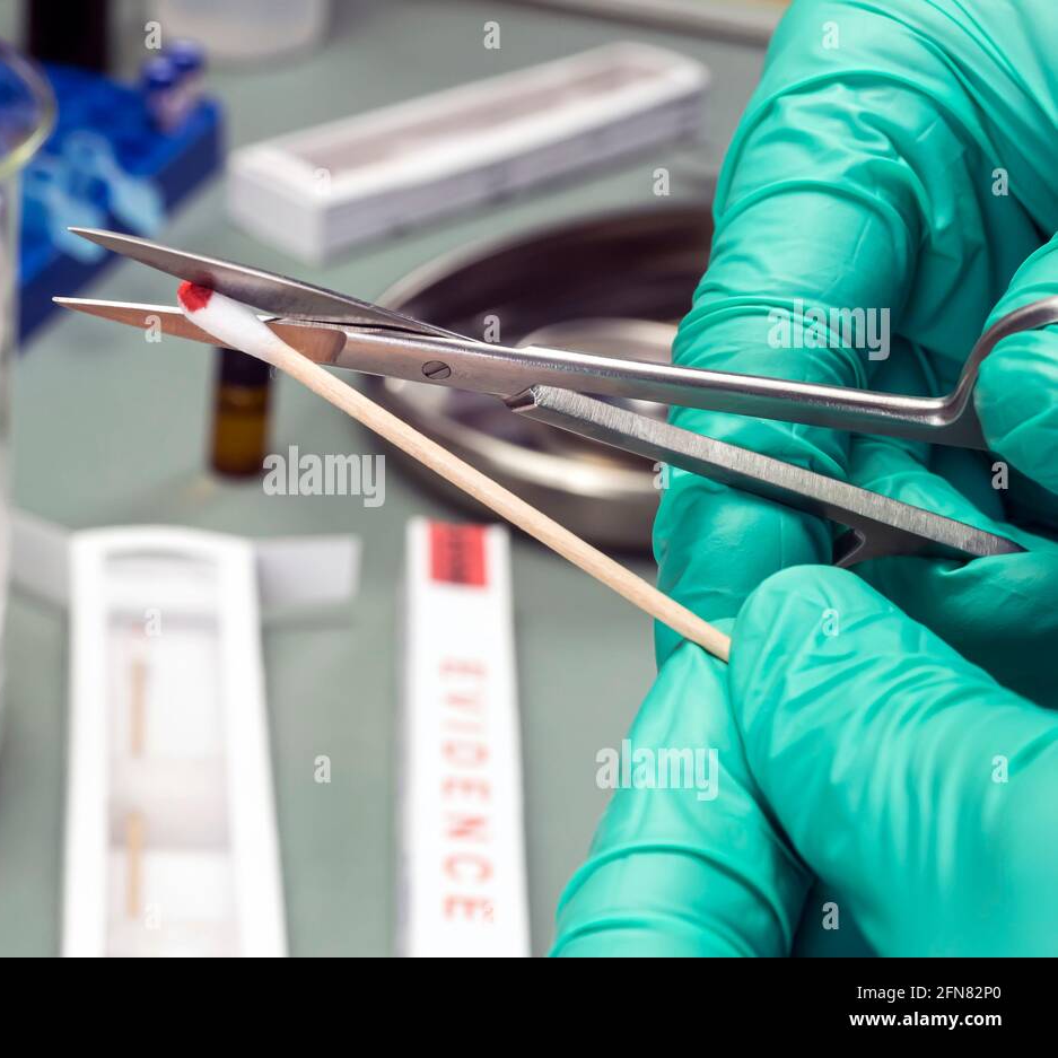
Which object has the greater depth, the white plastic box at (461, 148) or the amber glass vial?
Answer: white plastic box
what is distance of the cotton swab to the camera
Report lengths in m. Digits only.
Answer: 0.321
